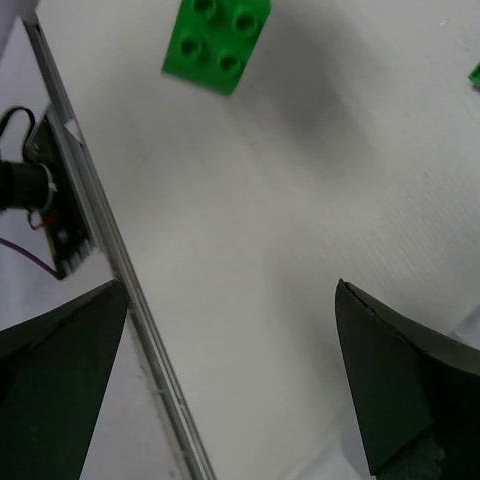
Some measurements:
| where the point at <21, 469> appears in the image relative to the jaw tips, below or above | Below. |
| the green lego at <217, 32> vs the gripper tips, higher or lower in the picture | Higher. |
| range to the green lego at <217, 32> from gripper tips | 0.108 meters. |
